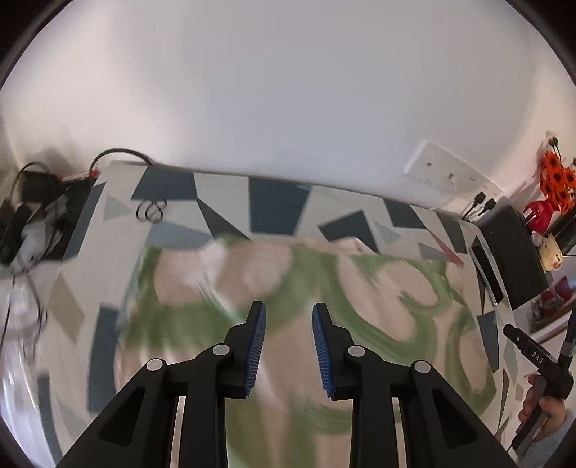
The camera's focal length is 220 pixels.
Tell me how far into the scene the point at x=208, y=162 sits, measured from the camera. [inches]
About 12.4 inches from the camera.
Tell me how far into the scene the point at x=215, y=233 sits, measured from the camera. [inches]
About 10.9 inches from the camera.
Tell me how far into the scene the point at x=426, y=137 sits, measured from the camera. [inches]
About 11.8 inches from the camera.
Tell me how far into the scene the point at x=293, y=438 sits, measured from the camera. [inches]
About 5.7 inches from the camera.
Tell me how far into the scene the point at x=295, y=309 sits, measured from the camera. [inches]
About 9.0 inches from the camera.
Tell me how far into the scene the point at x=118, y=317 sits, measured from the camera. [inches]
About 7.3 inches from the camera.
